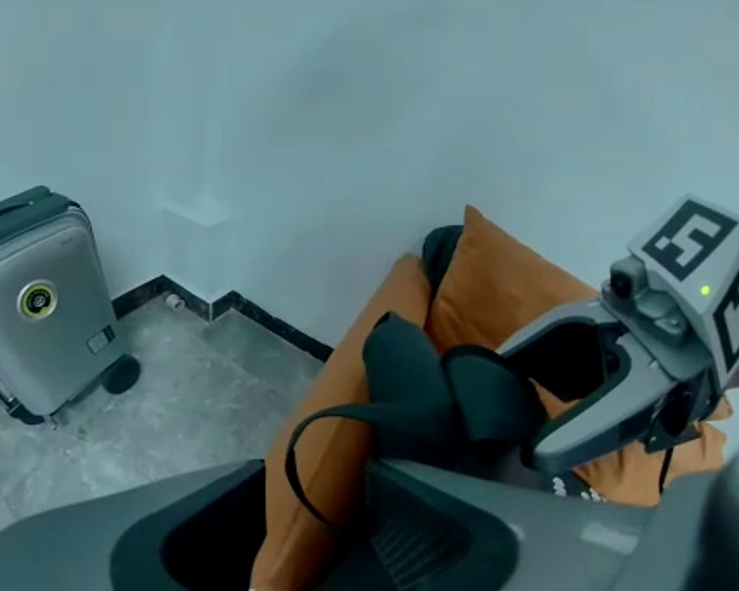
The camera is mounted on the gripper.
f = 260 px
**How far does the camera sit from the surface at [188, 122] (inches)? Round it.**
28 in

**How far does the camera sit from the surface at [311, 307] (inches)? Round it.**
38 in

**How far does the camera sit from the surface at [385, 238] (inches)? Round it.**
30 in

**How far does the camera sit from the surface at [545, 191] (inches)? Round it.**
23 in

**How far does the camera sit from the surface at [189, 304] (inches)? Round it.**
39 in

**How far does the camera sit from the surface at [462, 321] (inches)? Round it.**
20 in

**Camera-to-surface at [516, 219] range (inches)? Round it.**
25 in

